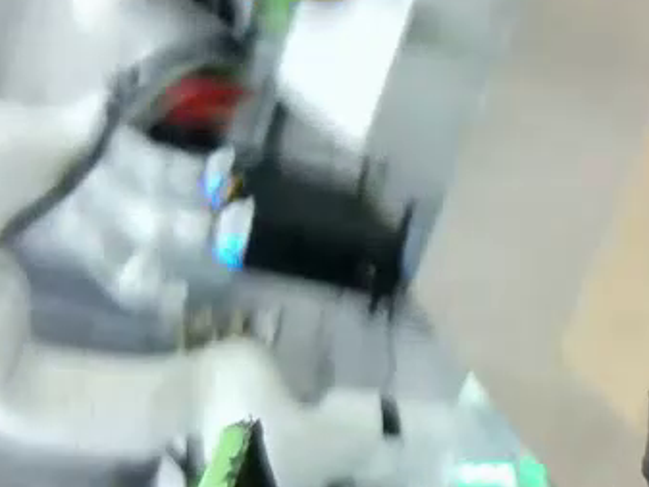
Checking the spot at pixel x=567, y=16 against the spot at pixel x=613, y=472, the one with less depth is the spot at pixel x=613, y=472.
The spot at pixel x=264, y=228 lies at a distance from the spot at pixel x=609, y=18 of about 175 cm.
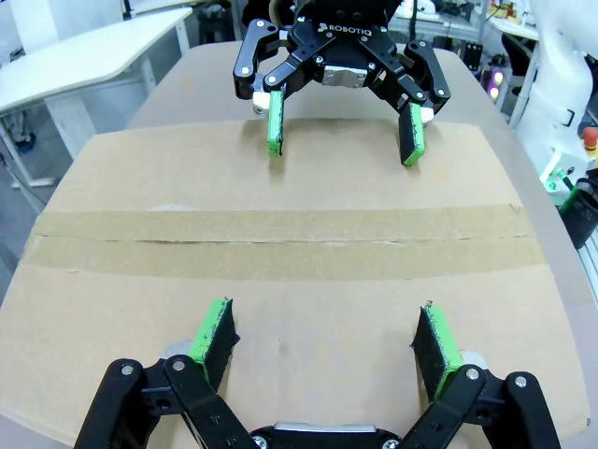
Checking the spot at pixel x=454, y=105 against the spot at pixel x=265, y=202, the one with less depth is the spot at pixel x=265, y=202.
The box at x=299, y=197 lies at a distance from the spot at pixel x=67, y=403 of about 17 cm.
